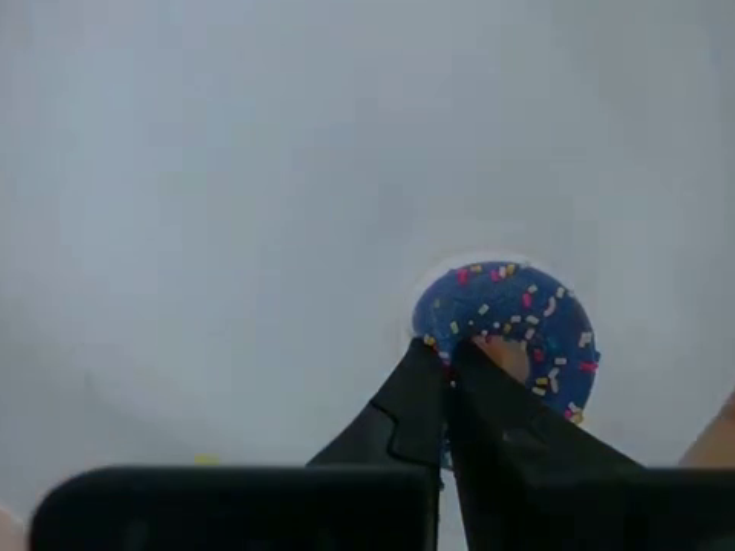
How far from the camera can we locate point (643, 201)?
10.6 centimetres

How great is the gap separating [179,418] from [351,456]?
0.250 ft

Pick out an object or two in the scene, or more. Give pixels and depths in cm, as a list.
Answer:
- small blue sprinkled donut [515,325]: 10.1 cm
- white plate [219,230]: 11.3 cm

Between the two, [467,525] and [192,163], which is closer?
[467,525]

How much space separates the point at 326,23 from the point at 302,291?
0.190 feet

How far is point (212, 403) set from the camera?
0.120m

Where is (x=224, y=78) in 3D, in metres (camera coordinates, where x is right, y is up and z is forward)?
(-0.031, 0.042, 0.108)

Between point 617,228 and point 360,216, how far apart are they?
0.191ft

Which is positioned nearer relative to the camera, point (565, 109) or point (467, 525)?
point (467, 525)

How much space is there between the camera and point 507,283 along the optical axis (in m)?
0.099

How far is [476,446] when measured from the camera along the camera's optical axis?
7.2 cm

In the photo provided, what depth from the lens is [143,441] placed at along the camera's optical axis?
12.0 cm

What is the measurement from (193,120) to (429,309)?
66mm

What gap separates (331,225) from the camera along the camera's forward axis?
0.111m

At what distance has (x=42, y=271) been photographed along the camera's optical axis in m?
0.117

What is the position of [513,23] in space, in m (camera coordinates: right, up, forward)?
(0.031, 0.054, 0.102)

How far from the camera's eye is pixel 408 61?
0.344 ft
